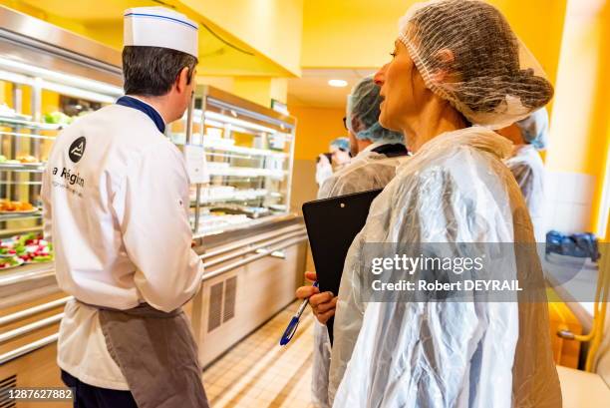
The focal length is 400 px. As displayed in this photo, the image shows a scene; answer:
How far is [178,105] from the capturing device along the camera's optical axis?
1.34 meters

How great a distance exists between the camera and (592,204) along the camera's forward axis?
339 centimetres

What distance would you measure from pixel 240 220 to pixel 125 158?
224 cm

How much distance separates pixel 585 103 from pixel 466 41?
10.5ft

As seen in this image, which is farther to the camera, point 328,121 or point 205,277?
point 328,121

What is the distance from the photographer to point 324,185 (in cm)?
173

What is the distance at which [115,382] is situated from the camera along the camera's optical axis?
1.18 meters

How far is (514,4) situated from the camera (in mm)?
3814

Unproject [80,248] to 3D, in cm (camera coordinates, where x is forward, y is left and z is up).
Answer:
(113, 64, -13)

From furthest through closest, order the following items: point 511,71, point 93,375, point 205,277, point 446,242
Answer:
point 205,277 > point 93,375 > point 511,71 > point 446,242

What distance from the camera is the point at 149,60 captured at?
1.25m

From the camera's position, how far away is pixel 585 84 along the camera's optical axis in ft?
10.8

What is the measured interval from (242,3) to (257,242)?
5.94 ft

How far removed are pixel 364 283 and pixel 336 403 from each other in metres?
0.23

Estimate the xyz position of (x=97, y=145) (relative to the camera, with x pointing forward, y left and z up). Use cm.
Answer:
(112, 58, 17)

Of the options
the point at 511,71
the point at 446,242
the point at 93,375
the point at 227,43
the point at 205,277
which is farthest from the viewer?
the point at 227,43

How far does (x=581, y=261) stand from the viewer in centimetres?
307

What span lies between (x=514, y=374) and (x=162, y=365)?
1.00 m

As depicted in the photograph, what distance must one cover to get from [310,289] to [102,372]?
26.8 inches

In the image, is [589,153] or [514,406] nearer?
[514,406]

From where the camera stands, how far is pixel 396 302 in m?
0.75

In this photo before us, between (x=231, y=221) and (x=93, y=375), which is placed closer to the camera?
(x=93, y=375)

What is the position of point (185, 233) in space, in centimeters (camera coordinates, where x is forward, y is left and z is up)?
(119, 36, -9)
